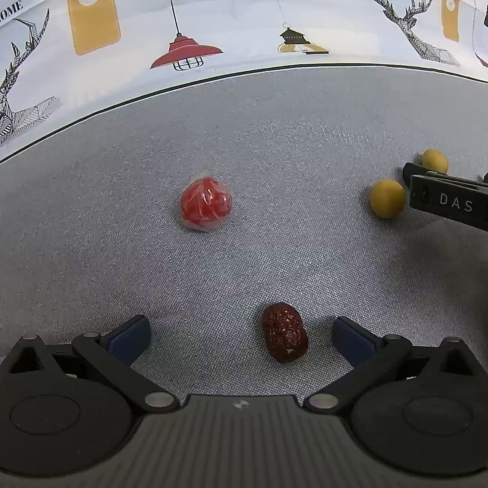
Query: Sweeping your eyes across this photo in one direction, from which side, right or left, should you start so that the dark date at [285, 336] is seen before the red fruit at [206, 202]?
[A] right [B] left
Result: A
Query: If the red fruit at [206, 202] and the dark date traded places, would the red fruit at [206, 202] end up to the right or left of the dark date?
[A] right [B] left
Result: A
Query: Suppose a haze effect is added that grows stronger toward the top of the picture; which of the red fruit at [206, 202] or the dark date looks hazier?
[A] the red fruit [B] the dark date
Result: A
